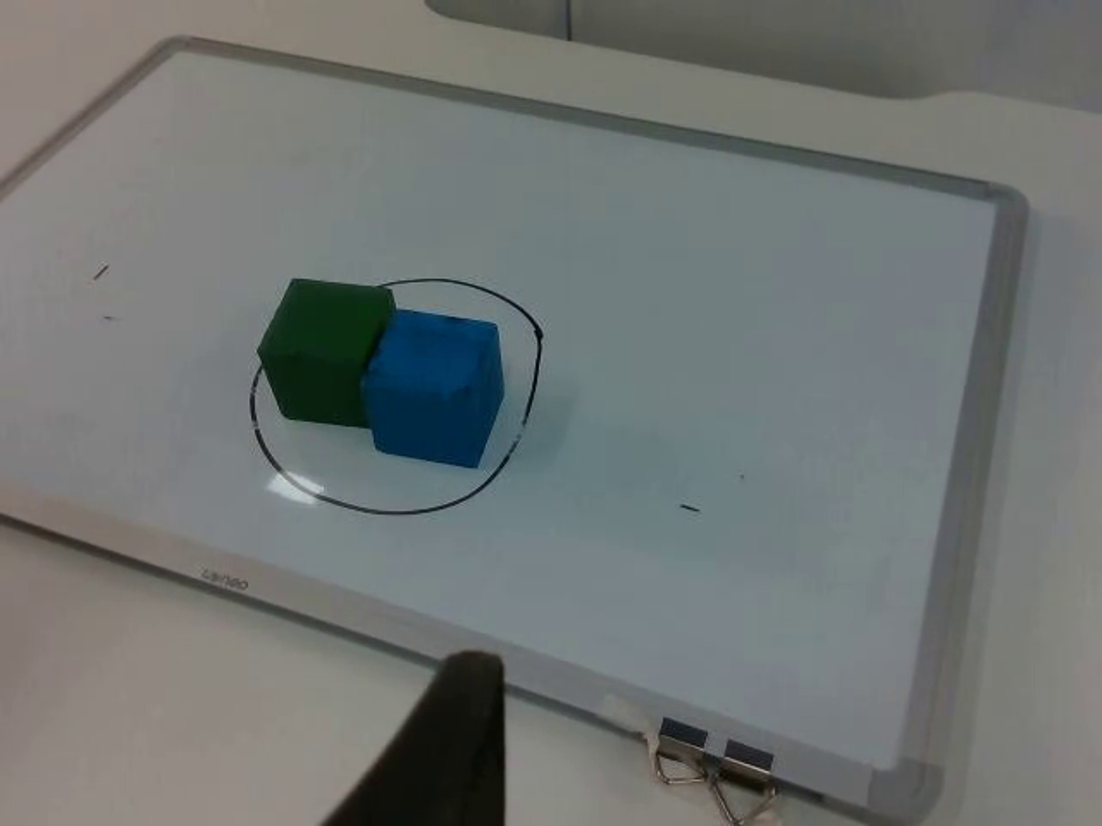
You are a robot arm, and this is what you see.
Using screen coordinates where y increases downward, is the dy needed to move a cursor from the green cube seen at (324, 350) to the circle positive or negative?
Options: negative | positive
positive
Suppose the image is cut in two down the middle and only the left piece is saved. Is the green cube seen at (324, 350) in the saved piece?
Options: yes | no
yes
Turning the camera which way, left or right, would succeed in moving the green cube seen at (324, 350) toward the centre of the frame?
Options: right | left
left
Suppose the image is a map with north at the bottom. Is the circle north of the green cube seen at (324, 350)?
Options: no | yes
yes
